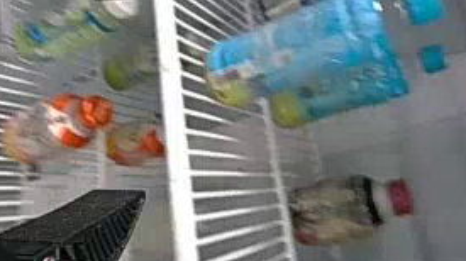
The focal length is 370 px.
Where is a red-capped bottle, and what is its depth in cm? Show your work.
Location: (348, 211)
Edge pixels: (292, 219), (412, 199)
Size in the image = sqrt((412 - 292)^2 + (219 - 199)^2) = 122 px
Actual size ≈ 12.8 cm
Depth = focal length * actual size / size in the image = 370 * 12.8 / 122 = 38.8 cm
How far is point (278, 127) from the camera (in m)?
0.50
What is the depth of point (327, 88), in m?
0.43
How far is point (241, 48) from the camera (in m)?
0.33
